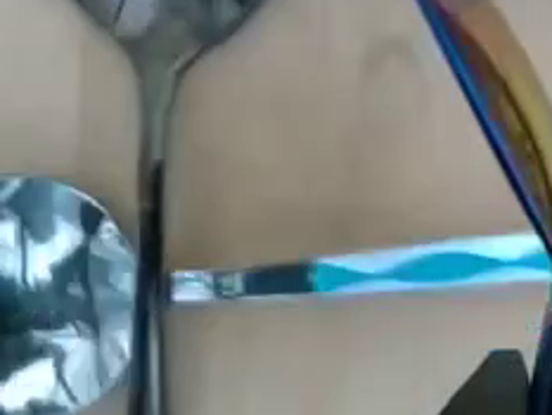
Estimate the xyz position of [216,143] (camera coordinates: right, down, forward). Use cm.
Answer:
(-0.9, -1.1, 13.9)

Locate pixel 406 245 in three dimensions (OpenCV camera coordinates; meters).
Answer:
(0.025, 0.007, 0.142)

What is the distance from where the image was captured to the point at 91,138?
139 mm

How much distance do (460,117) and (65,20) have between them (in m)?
0.069

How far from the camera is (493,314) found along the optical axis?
0.144 meters

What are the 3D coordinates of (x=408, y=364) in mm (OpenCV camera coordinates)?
(26, 30, 145)

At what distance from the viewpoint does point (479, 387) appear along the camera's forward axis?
0.280ft

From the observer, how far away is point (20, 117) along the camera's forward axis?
0.138 m

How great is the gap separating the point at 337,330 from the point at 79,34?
6.7 cm

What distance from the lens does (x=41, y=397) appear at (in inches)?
5.41

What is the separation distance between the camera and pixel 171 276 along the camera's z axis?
0.465 ft

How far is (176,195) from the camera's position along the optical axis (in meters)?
0.140

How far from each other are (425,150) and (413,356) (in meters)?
0.040

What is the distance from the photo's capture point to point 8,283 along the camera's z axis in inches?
5.28

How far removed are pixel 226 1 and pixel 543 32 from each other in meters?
0.058

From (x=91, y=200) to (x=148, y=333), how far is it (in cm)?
2.5

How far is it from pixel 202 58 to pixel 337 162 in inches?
1.14

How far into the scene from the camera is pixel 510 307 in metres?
0.144
